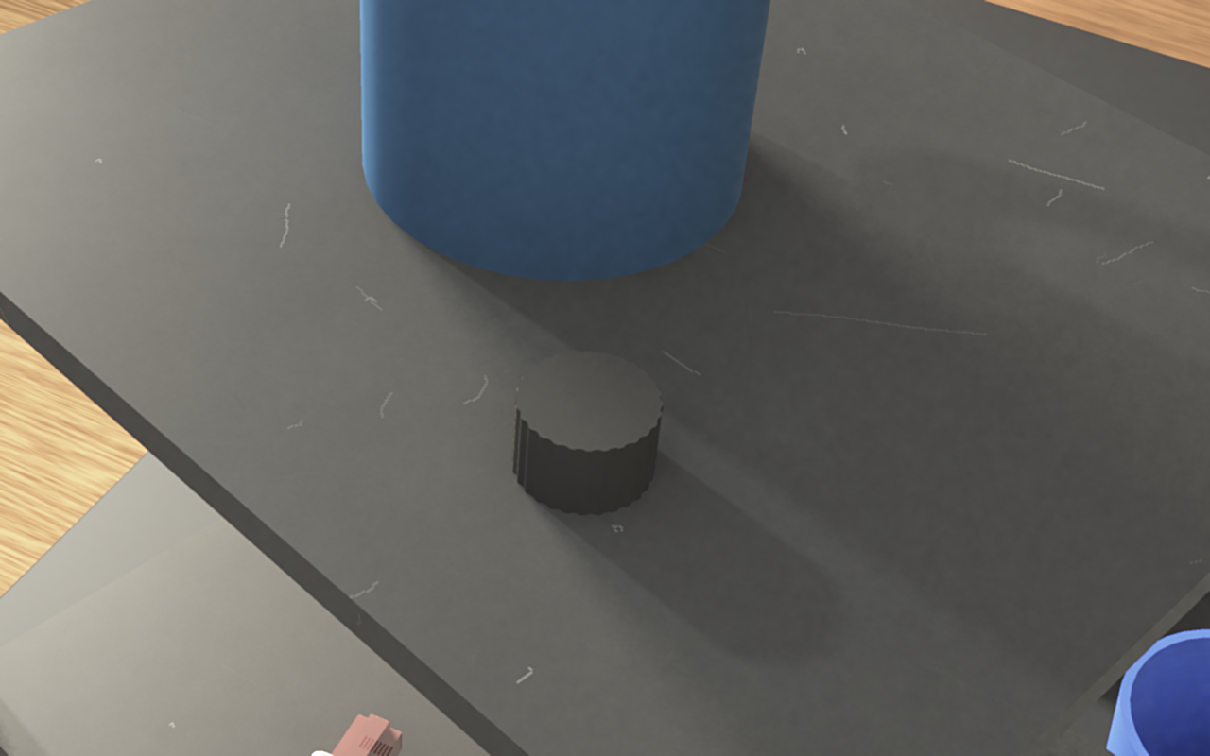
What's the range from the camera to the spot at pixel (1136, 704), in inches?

about 23.0 in

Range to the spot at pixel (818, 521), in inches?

about 11.1 in

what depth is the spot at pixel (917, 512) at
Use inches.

about 11.2 in

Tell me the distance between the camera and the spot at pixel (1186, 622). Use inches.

about 28.7 in

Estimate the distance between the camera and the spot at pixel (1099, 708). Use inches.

about 27.3 in

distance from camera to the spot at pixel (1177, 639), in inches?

about 22.8 in

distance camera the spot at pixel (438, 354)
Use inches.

about 11.9 in

